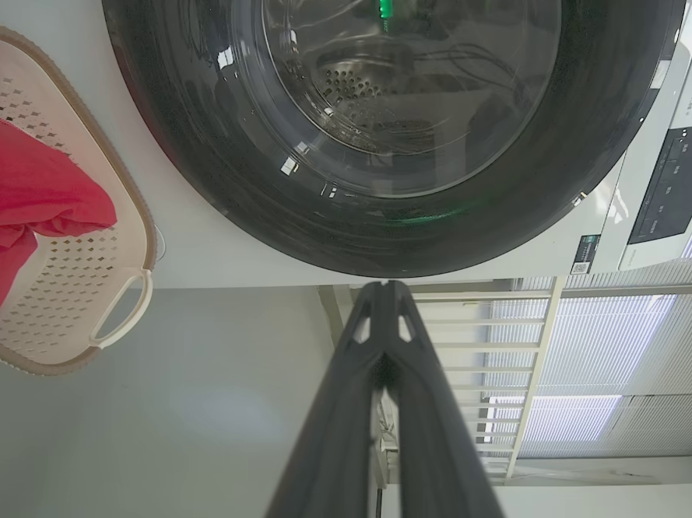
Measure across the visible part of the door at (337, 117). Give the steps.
Actual size ≈ 47.9 cm
Opposite edges: (142, 117), (641, 117)
Size in pixels = 641 − 142 = 499 px
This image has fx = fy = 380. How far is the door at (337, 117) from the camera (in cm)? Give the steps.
Depth = focal length × actual size / size in pixels = 380 × 47.9 / 499 = 36.5 cm
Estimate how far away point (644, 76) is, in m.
0.32
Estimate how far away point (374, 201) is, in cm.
44.1
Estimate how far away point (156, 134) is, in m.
0.38
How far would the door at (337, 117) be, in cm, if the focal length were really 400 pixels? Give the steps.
Depth = focal length × actual size / size in pixels = 400 × 47.9 / 499 = 38.4 cm
